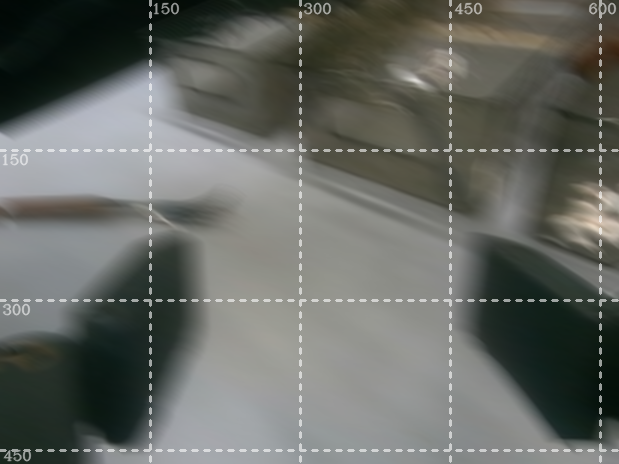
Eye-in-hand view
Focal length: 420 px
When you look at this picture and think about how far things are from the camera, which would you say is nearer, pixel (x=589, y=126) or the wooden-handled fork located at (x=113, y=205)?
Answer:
pixel (x=589, y=126)
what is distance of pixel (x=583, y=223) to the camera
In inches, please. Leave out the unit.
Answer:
8.3
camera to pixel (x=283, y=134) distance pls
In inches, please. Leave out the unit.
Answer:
14.4
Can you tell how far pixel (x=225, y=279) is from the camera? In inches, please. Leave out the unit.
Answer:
9.9
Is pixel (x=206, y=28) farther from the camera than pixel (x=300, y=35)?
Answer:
yep
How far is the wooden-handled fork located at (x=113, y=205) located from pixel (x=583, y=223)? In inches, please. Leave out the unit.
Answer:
12.0
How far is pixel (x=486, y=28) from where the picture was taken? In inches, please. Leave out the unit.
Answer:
17.2
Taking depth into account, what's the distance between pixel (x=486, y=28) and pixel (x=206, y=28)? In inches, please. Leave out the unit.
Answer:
11.5
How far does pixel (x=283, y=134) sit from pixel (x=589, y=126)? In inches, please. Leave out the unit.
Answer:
9.3
